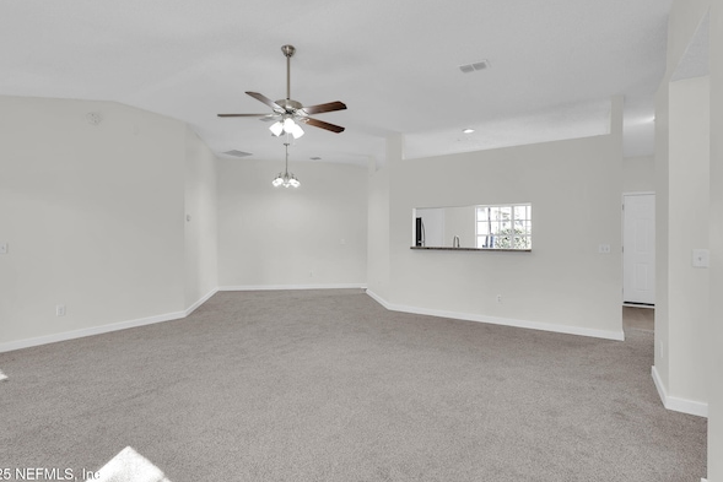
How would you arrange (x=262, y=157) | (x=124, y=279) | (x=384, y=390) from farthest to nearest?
(x=262, y=157), (x=124, y=279), (x=384, y=390)

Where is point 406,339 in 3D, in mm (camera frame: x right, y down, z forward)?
(534, 1156, 4528)

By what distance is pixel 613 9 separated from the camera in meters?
2.80

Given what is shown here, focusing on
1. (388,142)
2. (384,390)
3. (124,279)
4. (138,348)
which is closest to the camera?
(384,390)

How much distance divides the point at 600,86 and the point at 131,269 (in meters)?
6.11

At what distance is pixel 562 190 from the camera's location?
4924mm

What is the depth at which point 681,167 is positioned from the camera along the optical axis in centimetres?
263

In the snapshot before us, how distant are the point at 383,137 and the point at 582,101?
294 centimetres

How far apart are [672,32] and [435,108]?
2574 mm

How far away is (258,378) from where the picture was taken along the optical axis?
3274mm

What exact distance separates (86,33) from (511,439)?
170 inches

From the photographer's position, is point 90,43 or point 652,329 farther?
point 652,329

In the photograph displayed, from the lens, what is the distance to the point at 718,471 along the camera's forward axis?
1.65 metres

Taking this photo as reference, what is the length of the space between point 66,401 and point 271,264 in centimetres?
579

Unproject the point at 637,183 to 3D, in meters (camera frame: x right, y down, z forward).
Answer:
(5.07, -1.06, 7.05)

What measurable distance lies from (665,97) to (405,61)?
2098mm

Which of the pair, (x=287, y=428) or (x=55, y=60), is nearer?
(x=287, y=428)

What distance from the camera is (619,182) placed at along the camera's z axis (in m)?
4.58

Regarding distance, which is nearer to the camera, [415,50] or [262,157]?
[415,50]

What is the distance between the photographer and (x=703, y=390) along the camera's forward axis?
8.66 feet

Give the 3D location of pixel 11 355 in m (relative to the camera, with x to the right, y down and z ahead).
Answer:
(-3.65, 1.19, 3.97)

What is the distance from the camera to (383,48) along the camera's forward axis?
3378 mm

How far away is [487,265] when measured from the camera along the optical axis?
5438 mm
